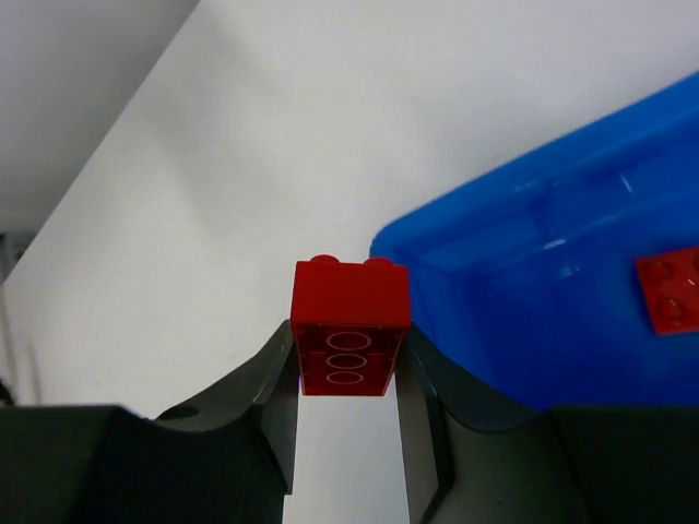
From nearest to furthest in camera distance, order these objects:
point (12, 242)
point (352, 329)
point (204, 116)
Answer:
1. point (352, 329)
2. point (204, 116)
3. point (12, 242)

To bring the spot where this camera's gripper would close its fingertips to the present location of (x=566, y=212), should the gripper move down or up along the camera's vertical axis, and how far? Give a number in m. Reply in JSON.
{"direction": "up", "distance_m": 0.044}

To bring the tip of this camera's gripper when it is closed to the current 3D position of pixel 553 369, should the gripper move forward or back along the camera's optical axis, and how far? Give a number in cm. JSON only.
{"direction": "forward", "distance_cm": 5.2}

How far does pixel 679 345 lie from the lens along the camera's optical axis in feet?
0.575

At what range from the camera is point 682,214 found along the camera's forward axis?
0.182m

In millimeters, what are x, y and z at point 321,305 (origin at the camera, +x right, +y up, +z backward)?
(-9, -10, -111)

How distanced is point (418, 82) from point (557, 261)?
14.3 centimetres

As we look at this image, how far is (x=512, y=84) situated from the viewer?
0.238 m

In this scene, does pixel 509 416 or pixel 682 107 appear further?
pixel 682 107

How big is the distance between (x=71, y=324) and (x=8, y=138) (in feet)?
0.830

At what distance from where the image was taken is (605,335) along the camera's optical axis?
0.191 metres

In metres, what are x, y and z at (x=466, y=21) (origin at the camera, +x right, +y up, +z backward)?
(0.067, 0.150, -0.259)

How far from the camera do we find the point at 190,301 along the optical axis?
0.346m

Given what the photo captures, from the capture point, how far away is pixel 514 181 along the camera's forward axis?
5.86 inches

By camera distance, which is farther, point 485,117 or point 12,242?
point 12,242

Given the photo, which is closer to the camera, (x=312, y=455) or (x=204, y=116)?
(x=312, y=455)

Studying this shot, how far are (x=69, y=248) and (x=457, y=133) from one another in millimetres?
434

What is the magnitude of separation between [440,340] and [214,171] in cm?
25.0

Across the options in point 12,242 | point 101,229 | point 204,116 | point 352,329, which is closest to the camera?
point 352,329

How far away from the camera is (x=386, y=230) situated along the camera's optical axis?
177 millimetres

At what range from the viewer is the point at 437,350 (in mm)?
112

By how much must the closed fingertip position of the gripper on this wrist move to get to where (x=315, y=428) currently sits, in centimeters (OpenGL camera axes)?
(-2.4, -7.9, -11.8)

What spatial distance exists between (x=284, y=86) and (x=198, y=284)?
6.68 inches

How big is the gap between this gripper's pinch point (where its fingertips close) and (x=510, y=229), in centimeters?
8.3

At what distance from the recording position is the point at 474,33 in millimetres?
255

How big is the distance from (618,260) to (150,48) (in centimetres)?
53.9

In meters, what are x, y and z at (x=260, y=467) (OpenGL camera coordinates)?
(-0.017, -0.036, -0.076)
